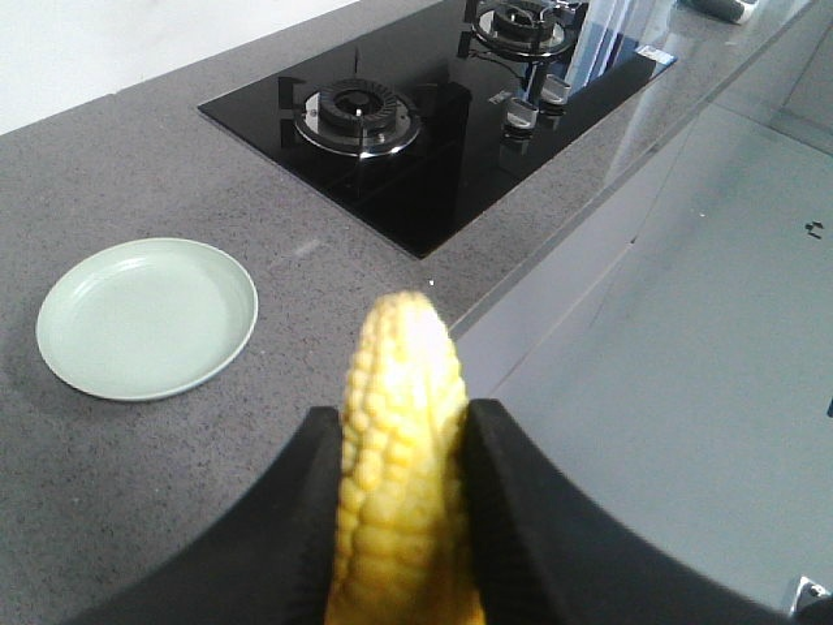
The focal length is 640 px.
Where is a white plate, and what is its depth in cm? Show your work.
Position in the image: (149, 318)
Opposite edges: (38, 319), (255, 319)
Size in pixels = 255 - 38 = 217 px
Real size ≈ 19.2 cm
Distance from the camera = focal length * real size / size in pixels = 640 * 19.2 / 217 = 56.6 cm
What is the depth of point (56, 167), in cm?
76.5
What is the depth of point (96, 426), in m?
0.547
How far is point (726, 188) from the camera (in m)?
2.225
